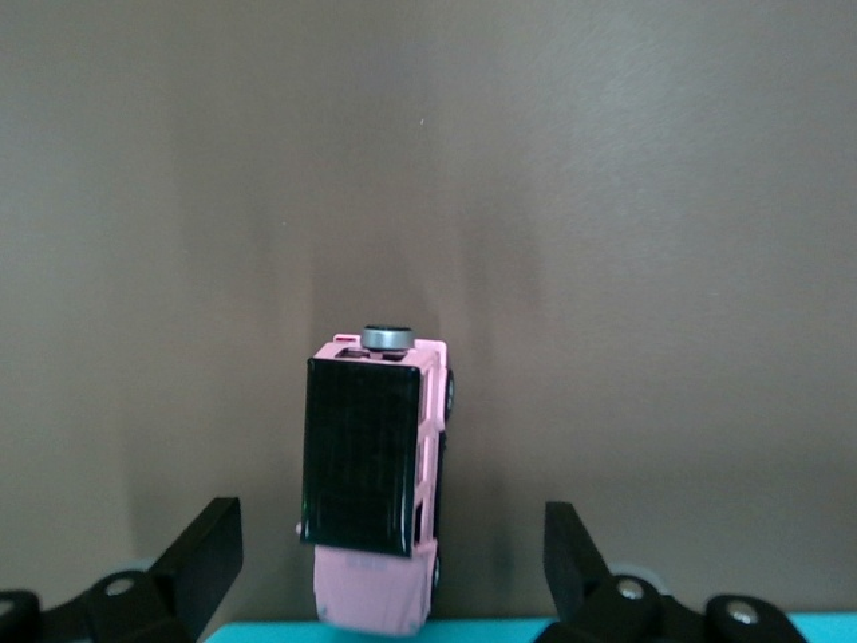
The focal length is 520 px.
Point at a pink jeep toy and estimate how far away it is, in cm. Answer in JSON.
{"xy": [379, 385], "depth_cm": 17.2}
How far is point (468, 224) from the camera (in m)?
0.224
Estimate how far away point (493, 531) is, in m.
0.226
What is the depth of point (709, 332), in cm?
21.2
